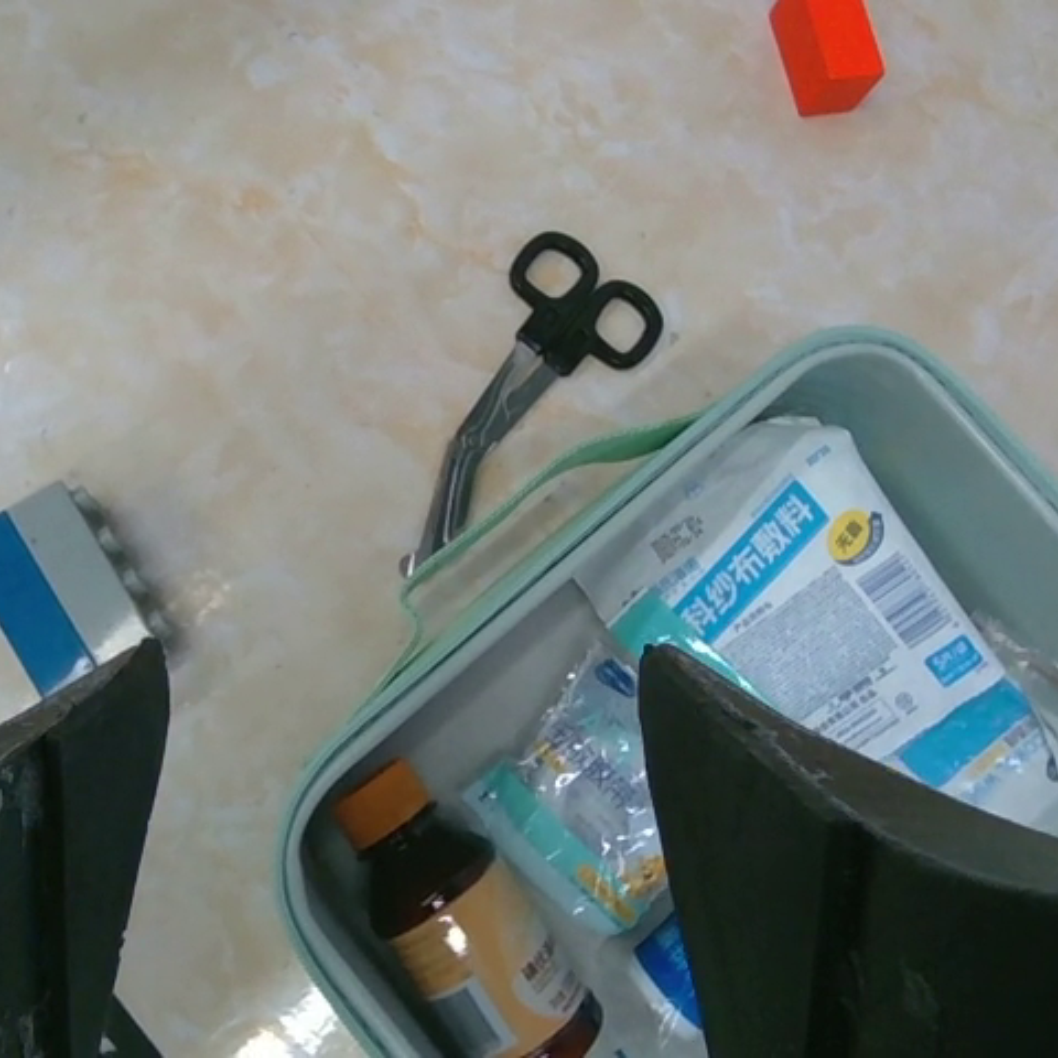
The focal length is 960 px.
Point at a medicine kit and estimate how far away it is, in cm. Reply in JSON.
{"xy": [838, 516], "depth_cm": 30.6}
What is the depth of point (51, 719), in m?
0.109
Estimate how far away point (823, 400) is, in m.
0.314
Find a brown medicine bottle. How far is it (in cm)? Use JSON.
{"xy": [514, 1008], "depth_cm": 27.0}
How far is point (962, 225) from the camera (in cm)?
39.8
